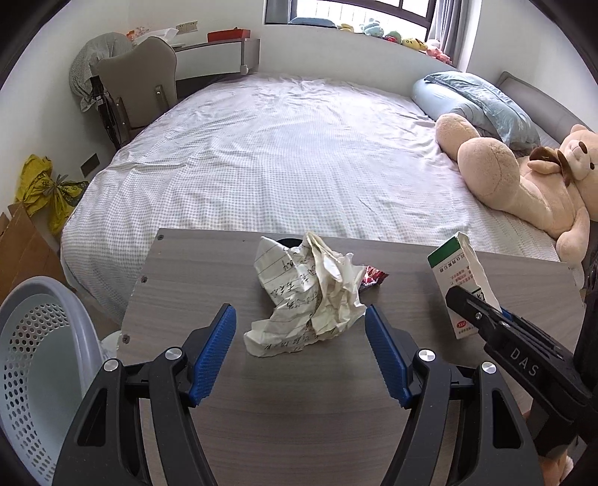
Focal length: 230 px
Operator: What's the distance from my viewpoint to the spot at <269, 248>?
[A] 0.26 meters
[B] 0.94 meters
[C] 0.14 meters
[D] 0.50 meters
Robot: C
Operator: Given the spot at <162, 253> and the spot at <311, 328>, return the one closer to the camera.
[A] the spot at <311, 328>
[B] the spot at <162, 253>
Robot: A
Operator: Quick one: depth of the spot at <462, 208>?
[A] 0.23 meters
[B] 0.44 meters
Robot: B
Operator: Tell me how far into the scene the spot at <318, 378> sits, measured from the camera.
[A] 0.31 meters
[B] 0.07 meters
[C] 0.03 meters
[D] 0.14 meters
Robot: D
Operator: Please report the distance between the lens and the spot at <419, 324>.
[A] 0.08 meters
[B] 0.17 meters
Robot: B
Operator: Camera-to-spot at <404, 312> range?
[A] 0.18 meters
[B] 0.10 meters
Robot: A
Operator: distance from the spot at <419, 324> to the spot at <162, 253>?
[A] 0.08 meters
[B] 0.24 meters
[C] 0.43 meters
[D] 0.13 meters
Robot: B
